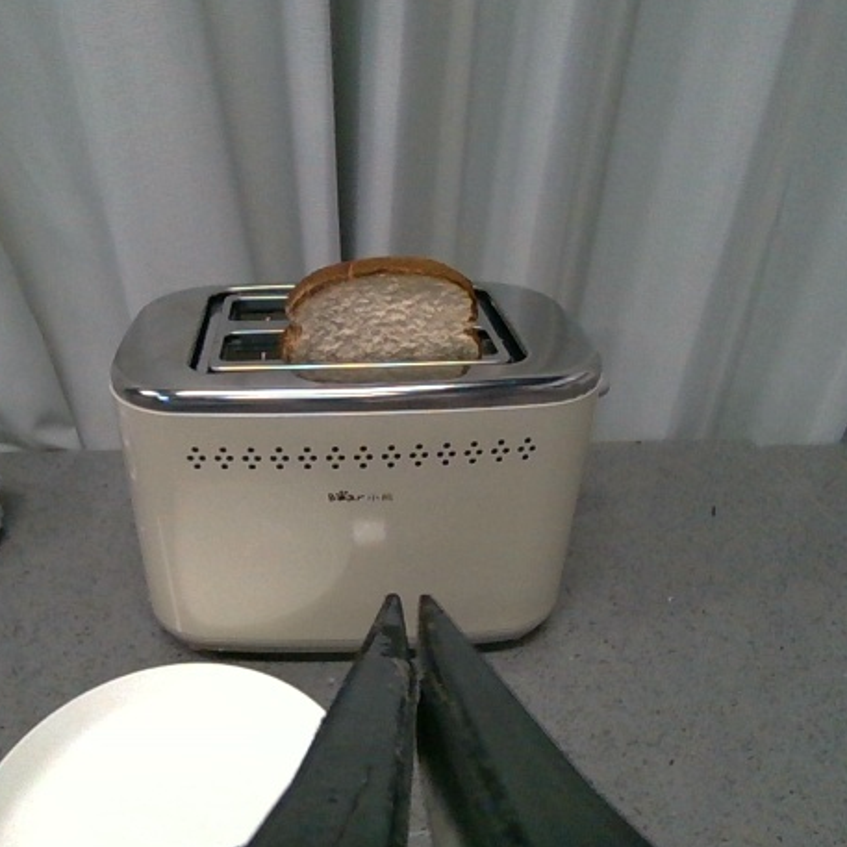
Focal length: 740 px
The forward distance from the fingertips along the gripper's pointing direction to the bread at pixel column 377, row 308 is 11 inches.
